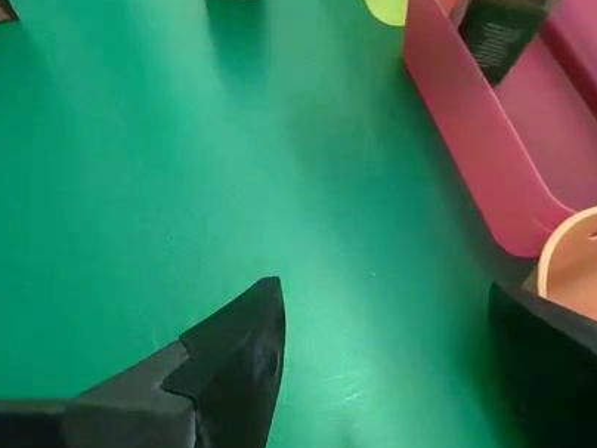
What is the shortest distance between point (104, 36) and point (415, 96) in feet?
0.670

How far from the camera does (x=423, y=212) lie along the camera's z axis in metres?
0.269

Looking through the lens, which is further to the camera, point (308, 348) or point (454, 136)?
point (454, 136)

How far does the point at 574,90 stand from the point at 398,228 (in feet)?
0.565

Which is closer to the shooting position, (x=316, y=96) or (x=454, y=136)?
(x=454, y=136)

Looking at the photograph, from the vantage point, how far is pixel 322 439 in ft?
0.706

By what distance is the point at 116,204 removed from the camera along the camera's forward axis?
263mm

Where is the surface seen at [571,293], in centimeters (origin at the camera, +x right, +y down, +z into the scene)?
(14.4, 3.7, 23.9)

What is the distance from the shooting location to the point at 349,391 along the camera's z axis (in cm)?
22.5

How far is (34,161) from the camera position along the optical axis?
273mm

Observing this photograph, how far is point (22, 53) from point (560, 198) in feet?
1.110

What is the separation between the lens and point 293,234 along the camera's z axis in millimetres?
259

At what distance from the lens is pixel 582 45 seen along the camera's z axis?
30.2cm

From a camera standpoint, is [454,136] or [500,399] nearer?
[500,399]

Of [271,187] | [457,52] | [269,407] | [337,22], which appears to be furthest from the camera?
[337,22]

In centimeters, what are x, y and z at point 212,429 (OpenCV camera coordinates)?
(-1.1, 2.7, 6.4)

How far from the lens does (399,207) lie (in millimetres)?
270

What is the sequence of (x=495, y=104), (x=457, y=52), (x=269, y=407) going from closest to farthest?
(x=269, y=407) < (x=495, y=104) < (x=457, y=52)

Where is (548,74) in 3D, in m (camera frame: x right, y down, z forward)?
(0.176, -0.105, 0.318)

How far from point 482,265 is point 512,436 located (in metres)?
0.087

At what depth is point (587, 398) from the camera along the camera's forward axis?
67mm

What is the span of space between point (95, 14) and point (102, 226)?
0.521 ft

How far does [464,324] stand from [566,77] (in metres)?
0.201
